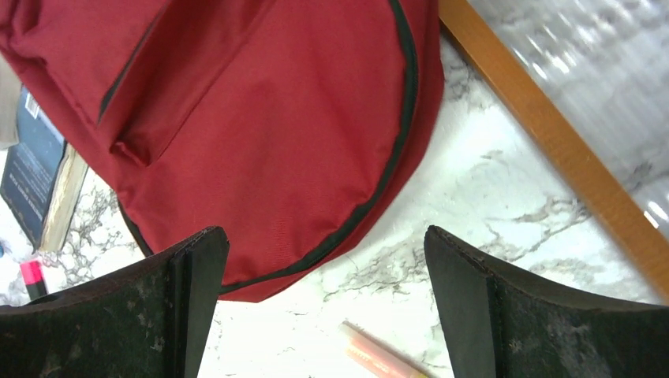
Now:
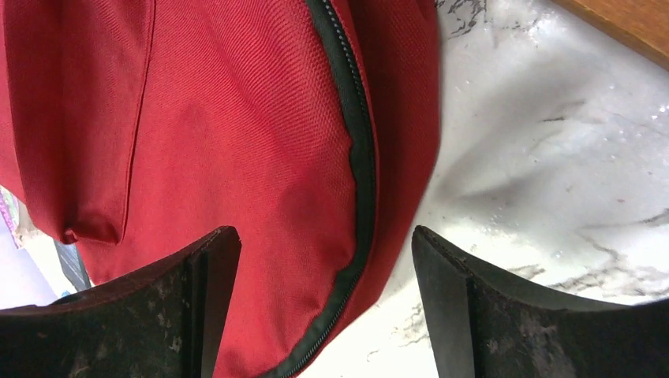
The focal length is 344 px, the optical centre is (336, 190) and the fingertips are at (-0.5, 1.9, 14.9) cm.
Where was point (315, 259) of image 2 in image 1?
[341, 196]
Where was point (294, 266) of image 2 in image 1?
[318, 198]
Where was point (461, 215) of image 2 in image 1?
[424, 201]
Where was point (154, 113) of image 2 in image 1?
[231, 79]
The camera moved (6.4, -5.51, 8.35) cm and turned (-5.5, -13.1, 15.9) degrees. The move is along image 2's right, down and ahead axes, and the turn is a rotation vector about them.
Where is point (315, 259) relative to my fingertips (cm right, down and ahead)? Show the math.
Same point in image 1: (341, 196)
Lens distortion: small
Corrected for the turn = (341, 196) rotated by (5.5, 13.1, -15.9) degrees = (417, 150)
Shift in y = 150 - 259 = -109 px
Pixels from centre = 150 - 190 = -40 px
Depth = (focal length * move down - pixels from centre * move ahead) / shift = (344 * (-5.51) - (-40) * 8.35) / (-109) = (-1895.44 - (-334)) / (-109) = -1561.44 / (-109) = 14.3 cm
Right of the camera = (x - centre x) * depth / focal length = (315 - 336) * 14.3 / 344 = -0.9 cm
Down from the camera = (y - centre y) * depth / focal length = (259 - 190) * 14.3 / 344 = 2.9 cm
From the fingertips = (right, down, depth) - fingertips = (-0.9, 2.9, 14.3) - (-0.5, 1.9, 14.9) = (-0.4, 1.0, -0.6) cm
If I closed now, would that point be between the fingertips? yes
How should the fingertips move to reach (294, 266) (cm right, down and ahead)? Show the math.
Same point in image 1: (318, 198)
Lens distortion: small
Corrected for the turn = (318, 198) rotated by (5.5, 13.1, -15.9) degrees = (395, 159)
Shift in y = 159 - 266 = -107 px
Pixels from centre = 159 - 190 = -31 px
Depth = (focal length * move down - pixels from centre * move ahead) / shift = (344 * (-5.51) - (-31) * 8.35) / (-107) = (-1895.44 - (-258.85)) / (-107) = -1636.59 / (-107) = 15.3 cm
Right of the camera = (x - centre x) * depth / focal length = (294 - 336) * 15.3 / 344 = -1.9 cm
Down from the camera = (y - centre y) * depth / focal length = (266 - 190) * 15.3 / 344 = 3.4 cm
From the fingertips = (right, down, depth) - fingertips = (-1.9, 3.4, 15.3) - (-0.5, 1.9, 14.9) = (-1.4, 1.5, 0.4) cm
If I closed now, would that point be between the fingertips? maybe
